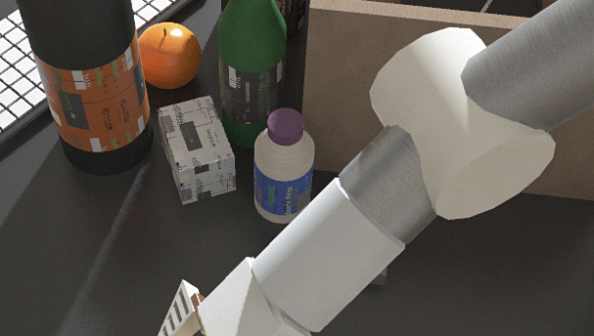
is the bottle at <283, 167> further away than 520 mm from cam
yes
Estimate how far from the lens the box at <197, 149> is. Answer in millimetres.
789
If I'm looking through this camera, how far away is pixel <323, 141>? Answer in millimetres.
810
Looking at this photo, what's the depth of pixel <519, 262>? Answer in millimetres.
804
